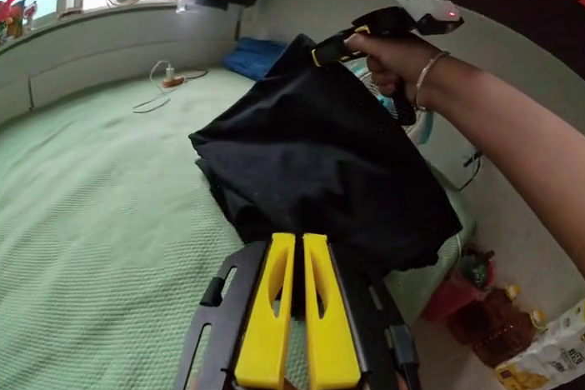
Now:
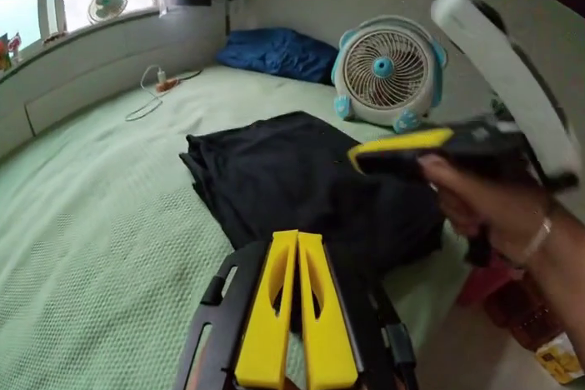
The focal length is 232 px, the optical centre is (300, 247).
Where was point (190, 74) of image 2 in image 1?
[196, 74]
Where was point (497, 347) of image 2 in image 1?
[458, 364]
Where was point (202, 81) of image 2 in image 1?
[209, 83]
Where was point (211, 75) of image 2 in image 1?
[218, 79]
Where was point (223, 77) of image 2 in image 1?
[230, 83]
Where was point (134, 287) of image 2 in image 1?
[153, 276]
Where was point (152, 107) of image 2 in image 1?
[160, 102]
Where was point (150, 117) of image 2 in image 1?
[158, 113]
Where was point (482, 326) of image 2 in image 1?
[444, 342]
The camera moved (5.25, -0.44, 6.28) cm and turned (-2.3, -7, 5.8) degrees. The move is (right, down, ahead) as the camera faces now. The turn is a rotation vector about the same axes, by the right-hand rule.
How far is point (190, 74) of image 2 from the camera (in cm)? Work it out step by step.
In image 1: (196, 74)
Lens distortion: too large to triangulate
Depth by eye ≈ 100.3 cm
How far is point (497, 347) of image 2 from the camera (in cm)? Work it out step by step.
In image 1: (458, 364)
Lens distortion: too large to triangulate
Depth by eye ≈ 80.4 cm
